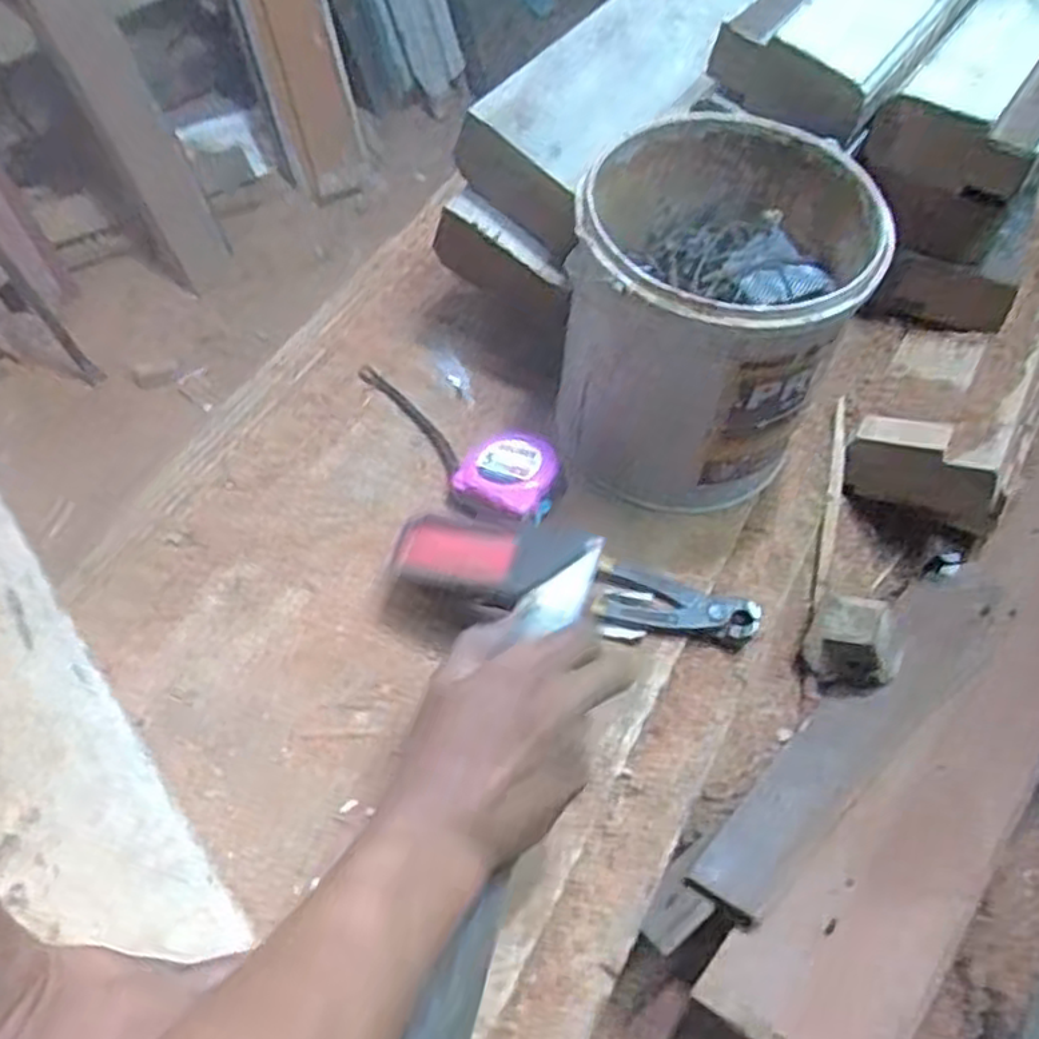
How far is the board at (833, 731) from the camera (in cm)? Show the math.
Opposite edges: (985, 576), (719, 902)
Physical span ≈ 29.0 cm
Span in the image = √((985 − 719)² + (902 − 576)²) = 421 px
Focal length ≈ 900 px
Distance from the camera = focal length × physical span / span in the image = 900 × 29.0 / 421 = 62.0 cm
